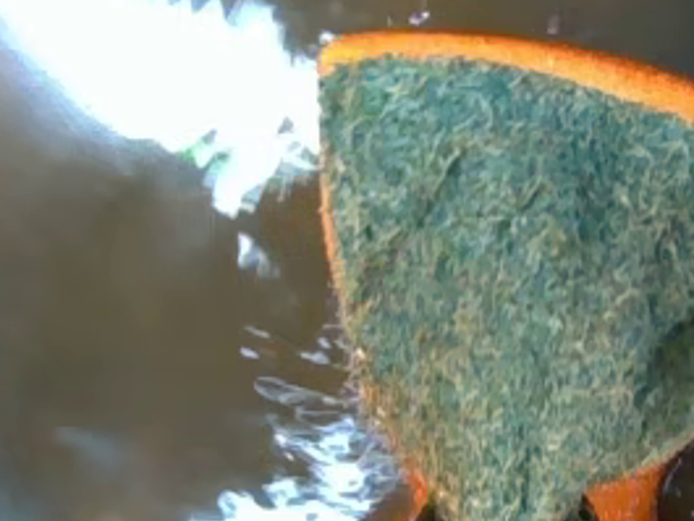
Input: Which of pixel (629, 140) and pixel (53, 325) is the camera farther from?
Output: Pixel (53, 325) is the more distant one.
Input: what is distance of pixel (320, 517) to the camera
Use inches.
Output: About 4.5 inches.
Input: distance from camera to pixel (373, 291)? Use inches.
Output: 3.6 inches or so.
